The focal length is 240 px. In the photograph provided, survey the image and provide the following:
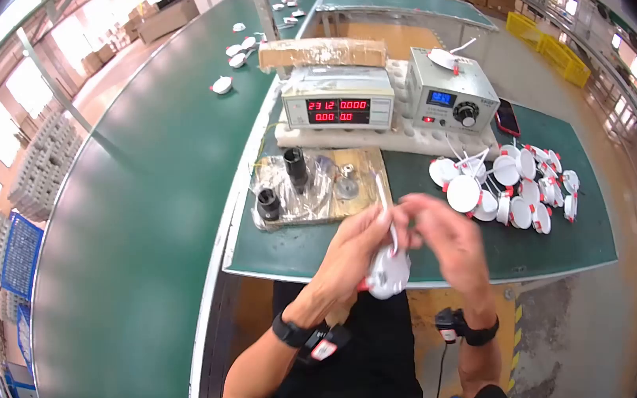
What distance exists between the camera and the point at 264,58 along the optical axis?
1.646ft

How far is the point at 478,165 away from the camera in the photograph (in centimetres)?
43.8

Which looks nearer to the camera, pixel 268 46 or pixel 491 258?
pixel 491 258

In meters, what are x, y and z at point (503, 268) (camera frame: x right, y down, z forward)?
(0.384, 0.140, 0.378)

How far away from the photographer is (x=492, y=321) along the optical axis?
0.23 metres

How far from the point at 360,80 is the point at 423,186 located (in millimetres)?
257

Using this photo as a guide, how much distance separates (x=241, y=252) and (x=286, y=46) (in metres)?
0.47

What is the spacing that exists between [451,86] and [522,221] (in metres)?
0.33

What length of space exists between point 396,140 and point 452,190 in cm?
16.5

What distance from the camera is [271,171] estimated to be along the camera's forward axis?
1.669ft

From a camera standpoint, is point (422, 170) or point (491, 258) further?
point (422, 170)

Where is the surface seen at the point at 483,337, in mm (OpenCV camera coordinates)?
(242, 199, 249)

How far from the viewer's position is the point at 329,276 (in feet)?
0.84

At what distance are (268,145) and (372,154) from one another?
25.3 cm

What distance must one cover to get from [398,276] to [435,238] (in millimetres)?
73

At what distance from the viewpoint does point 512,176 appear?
43.2cm

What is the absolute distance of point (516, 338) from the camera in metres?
0.85

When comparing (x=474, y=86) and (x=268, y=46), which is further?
(x=268, y=46)

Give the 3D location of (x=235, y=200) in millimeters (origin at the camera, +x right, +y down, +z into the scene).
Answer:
(-188, 3, 528)

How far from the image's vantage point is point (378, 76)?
1.469 ft

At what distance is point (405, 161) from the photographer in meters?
0.53
